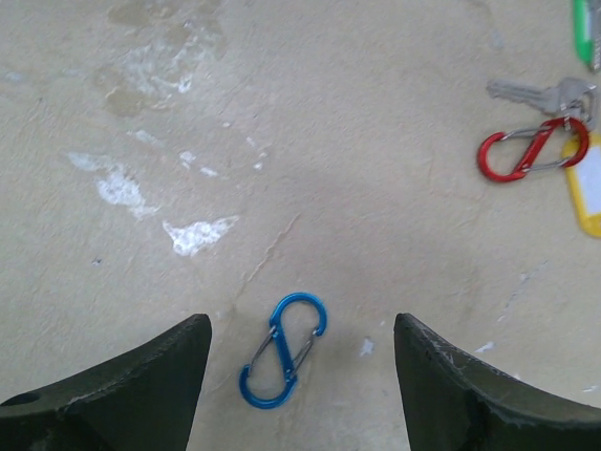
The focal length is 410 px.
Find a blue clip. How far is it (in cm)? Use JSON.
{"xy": [292, 364], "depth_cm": 17.3}
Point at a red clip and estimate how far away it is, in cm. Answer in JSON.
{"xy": [541, 133], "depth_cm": 18.1}
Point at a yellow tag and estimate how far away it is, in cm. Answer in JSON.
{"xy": [595, 180], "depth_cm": 18.4}
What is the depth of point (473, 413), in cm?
7.3
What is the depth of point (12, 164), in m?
0.164
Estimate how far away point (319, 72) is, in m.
0.176
